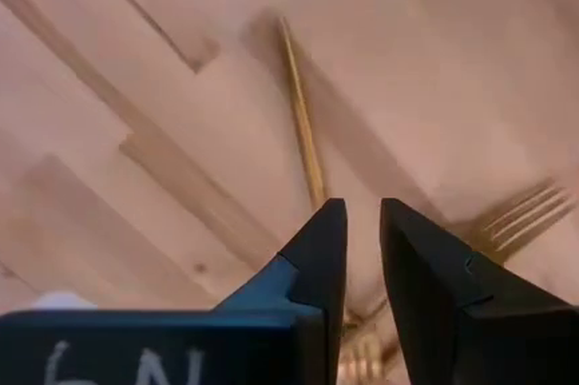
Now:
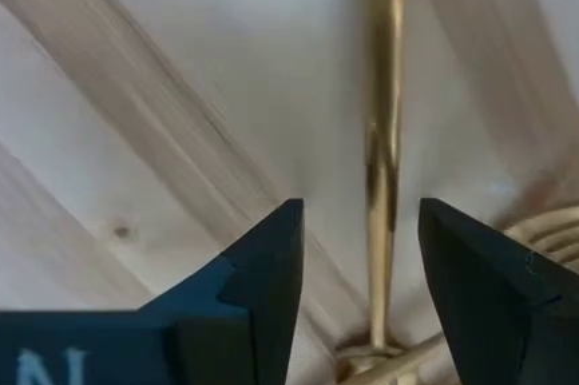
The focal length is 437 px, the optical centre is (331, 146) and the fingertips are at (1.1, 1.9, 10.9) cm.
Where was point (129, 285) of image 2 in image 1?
[206, 299]
